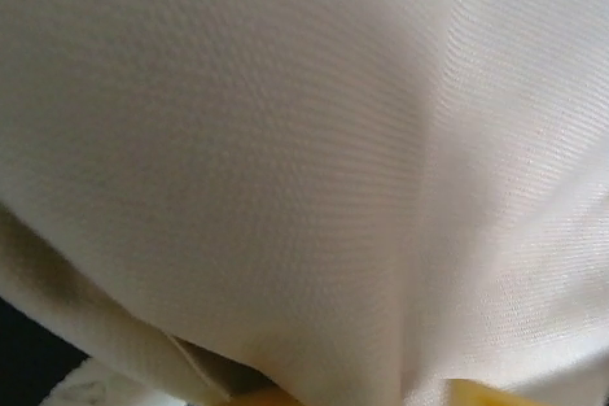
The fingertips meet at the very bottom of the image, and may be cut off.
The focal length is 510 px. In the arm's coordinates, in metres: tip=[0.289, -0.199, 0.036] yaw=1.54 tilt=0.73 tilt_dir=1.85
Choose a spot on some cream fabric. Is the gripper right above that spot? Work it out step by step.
Cream fabric: at (373, 151)
Where the gripper would land: (381, 402)
Gap right in the picture ≈ -0.002 m
Gap up in the picture ≈ 0.046 m
Picture right, in the arm's axes = (cos(yaw), sin(yaw)) = (cos(1.54), sin(1.54)) = (0.031, 1.000)
Picture up, in the arm's axes = (-sin(yaw), cos(yaw)) = (-1.000, 0.031)
Move = gap right × picture right + gap up × picture up = -0.002 × (0.031, 1.000) + 0.046 × (-1.000, 0.031) = (-0.046, -0.001) m
Target = tip + move = (0.289, -0.199) + (-0.046, -0.001) = (0.243, -0.200) m
Distance to move = √((-0.046)² + (-0.001)²) = 0.046 m
Lined up (within 0.02 m)? 0.046 ≥ 0.02, so no
